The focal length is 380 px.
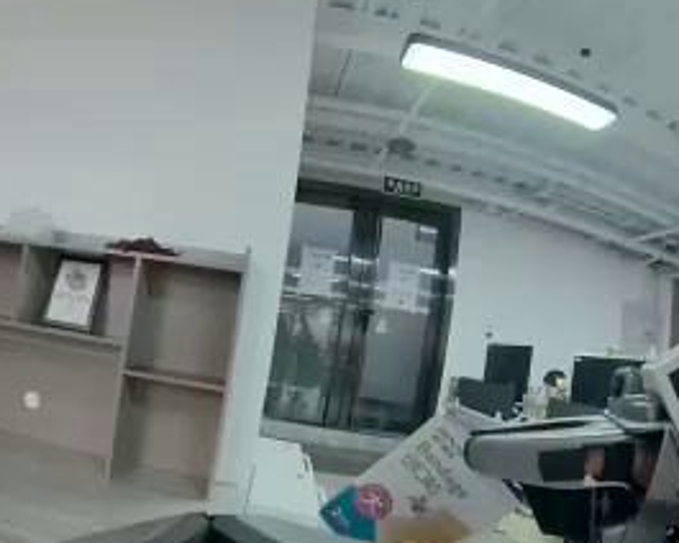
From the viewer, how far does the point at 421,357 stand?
4075 mm

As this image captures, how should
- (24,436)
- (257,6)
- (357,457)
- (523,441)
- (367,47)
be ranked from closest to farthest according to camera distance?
(523,441), (24,436), (257,6), (367,47), (357,457)

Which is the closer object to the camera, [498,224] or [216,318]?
[216,318]

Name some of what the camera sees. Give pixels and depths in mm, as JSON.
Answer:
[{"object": "box", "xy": [421, 480], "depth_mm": 279}]

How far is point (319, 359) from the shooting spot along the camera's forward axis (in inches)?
150.30

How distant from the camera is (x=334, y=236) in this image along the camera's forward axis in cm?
402.4

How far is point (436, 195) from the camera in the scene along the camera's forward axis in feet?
14.19

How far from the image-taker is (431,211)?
169.73 inches

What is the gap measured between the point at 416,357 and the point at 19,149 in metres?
3.84

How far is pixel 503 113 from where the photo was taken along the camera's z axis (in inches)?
118.33

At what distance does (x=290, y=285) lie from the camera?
3847 millimetres

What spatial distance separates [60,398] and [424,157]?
381.0 centimetres

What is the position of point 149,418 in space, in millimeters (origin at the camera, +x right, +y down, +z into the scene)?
(-468, 379, 854)

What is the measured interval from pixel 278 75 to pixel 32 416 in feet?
3.96

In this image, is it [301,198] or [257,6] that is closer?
[257,6]

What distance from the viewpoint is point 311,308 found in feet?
12.69

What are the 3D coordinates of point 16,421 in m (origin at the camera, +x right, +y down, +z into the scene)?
(-0.864, 0.409, 0.753)

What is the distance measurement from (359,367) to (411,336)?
619 mm
